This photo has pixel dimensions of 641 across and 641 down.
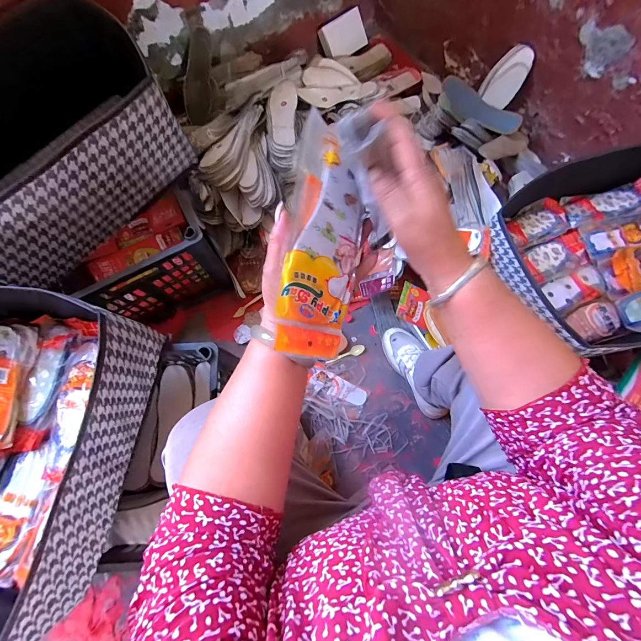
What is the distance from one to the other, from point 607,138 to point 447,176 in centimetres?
49.0

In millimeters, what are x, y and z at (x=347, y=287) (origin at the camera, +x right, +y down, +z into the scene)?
(27, -34, 321)

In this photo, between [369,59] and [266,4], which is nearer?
[266,4]

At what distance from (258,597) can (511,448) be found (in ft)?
0.861

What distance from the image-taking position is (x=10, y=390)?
1.657ft

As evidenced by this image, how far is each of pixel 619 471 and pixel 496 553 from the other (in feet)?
0.360

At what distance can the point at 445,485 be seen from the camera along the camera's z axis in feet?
0.989

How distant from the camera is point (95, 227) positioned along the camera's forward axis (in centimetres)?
57.3

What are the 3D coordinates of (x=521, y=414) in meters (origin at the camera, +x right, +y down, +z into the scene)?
(0.183, 0.085, 0.284)

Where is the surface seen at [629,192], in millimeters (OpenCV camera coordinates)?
(670, -277, 680)

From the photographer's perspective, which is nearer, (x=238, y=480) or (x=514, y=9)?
(x=238, y=480)

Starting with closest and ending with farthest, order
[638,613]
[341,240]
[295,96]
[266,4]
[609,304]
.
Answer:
1. [638,613]
2. [341,240]
3. [609,304]
4. [295,96]
5. [266,4]

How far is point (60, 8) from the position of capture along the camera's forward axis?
57.9cm

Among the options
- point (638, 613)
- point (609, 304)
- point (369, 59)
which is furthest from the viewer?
point (369, 59)

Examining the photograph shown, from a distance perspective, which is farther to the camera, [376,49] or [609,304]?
[376,49]

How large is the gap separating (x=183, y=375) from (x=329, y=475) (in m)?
0.404

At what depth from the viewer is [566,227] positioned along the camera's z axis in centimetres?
64.7

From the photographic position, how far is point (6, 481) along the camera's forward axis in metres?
0.507

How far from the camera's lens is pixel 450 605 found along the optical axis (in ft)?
0.578

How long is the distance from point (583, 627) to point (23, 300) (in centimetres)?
64.4

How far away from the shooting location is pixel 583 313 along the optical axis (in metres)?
0.602

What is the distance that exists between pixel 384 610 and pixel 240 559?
114mm

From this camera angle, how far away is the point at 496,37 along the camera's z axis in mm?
892
